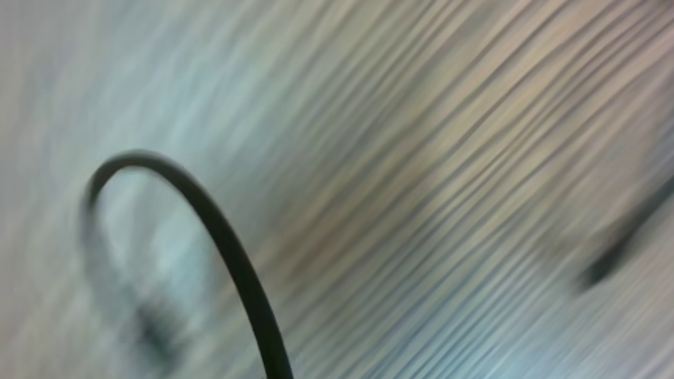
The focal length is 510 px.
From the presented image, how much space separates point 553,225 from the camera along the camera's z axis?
237mm

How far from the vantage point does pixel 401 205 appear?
228mm

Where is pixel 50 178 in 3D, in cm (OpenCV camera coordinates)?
(-12.2, -0.5, 20.9)

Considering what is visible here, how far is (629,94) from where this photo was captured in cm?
24.0

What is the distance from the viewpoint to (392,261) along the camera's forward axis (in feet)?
0.748

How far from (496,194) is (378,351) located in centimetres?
8.9

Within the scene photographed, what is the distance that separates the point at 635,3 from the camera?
239 millimetres

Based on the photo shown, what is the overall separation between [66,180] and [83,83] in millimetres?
42

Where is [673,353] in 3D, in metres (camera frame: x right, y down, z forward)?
(0.161, 0.079, 0.246)

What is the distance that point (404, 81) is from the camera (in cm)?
22.7

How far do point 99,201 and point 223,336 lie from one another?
8.0cm

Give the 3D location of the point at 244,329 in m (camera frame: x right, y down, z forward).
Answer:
(-0.042, 0.063, 0.220)

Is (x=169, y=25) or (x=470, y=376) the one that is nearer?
(x=169, y=25)

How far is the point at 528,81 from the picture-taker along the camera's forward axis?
0.234 meters

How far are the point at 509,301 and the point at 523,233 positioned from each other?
1.27 inches

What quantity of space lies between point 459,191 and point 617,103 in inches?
3.25

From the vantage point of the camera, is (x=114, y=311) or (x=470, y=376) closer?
(x=114, y=311)

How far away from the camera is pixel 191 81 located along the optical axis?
21.5cm

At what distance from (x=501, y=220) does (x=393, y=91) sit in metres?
0.076

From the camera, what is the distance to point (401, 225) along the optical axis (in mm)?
228
